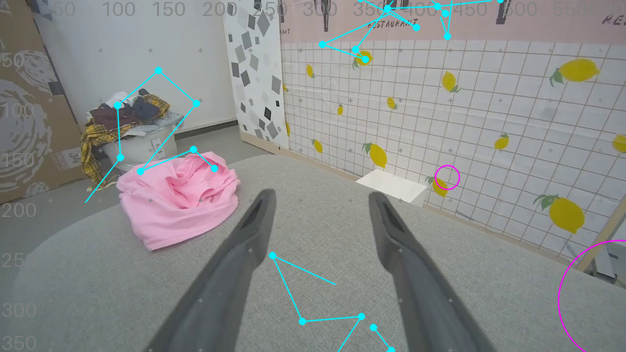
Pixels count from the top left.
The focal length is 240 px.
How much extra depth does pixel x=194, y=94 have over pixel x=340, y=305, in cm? 157.8 cm
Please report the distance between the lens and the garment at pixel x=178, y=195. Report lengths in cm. 37.2 cm
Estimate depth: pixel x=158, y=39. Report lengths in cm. 155.1 cm
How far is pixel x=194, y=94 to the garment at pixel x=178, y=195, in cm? 172.8 cm
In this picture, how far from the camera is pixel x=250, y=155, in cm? 152.3 cm
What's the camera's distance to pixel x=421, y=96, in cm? 78.2 cm
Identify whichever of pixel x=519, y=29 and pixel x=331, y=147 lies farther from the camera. Pixel x=331, y=147
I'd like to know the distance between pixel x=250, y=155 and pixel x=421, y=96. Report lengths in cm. 105.9 cm
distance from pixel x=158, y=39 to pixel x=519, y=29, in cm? 189.1 cm
